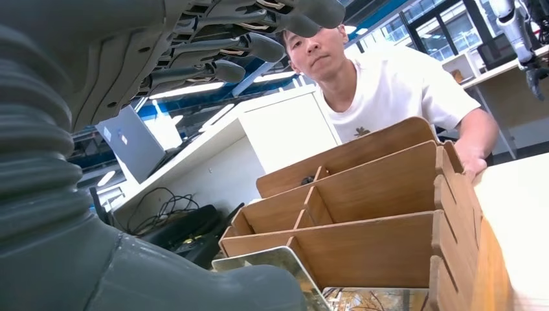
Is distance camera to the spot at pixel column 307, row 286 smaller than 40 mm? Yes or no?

no

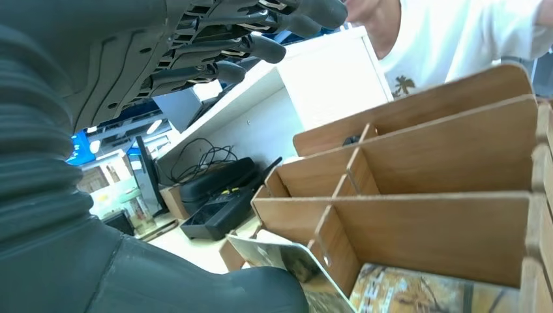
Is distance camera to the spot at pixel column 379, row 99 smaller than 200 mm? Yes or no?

no

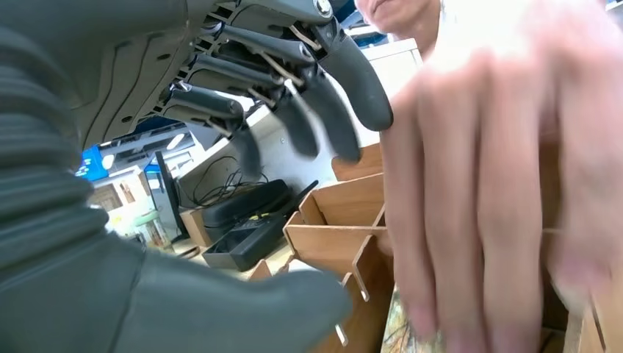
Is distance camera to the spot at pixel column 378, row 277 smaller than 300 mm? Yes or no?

yes

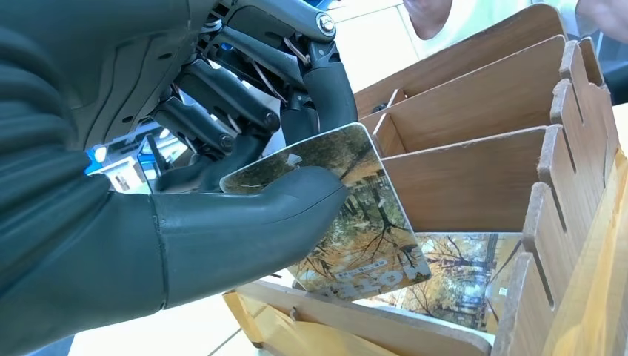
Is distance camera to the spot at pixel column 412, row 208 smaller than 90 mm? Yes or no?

no

